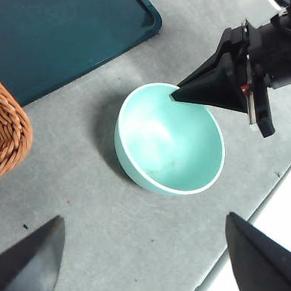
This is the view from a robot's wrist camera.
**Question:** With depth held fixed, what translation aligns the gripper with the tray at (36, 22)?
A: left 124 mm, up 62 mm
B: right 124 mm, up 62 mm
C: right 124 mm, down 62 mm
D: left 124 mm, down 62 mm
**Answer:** A

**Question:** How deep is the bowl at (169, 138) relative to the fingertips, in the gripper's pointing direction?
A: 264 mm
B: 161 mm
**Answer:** A

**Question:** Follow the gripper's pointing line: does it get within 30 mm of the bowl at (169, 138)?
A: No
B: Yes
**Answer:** A

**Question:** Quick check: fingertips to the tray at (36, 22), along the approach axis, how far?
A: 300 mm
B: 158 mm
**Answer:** A

